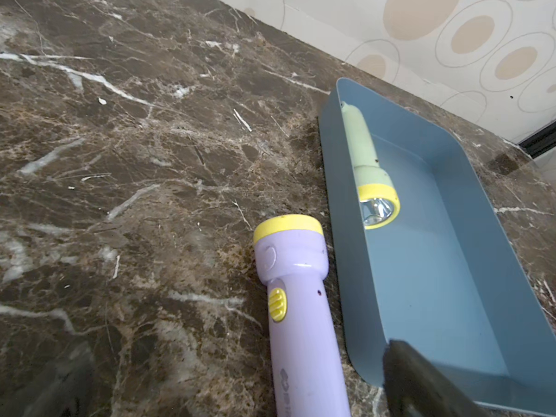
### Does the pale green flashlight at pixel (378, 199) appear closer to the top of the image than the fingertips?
yes

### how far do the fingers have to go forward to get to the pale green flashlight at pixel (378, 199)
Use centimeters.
15.0 centimeters

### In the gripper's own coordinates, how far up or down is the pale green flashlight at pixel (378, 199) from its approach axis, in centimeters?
3.2 centimeters down

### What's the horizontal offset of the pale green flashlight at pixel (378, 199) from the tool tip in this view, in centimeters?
11.0 centimeters to the right

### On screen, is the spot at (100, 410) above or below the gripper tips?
below

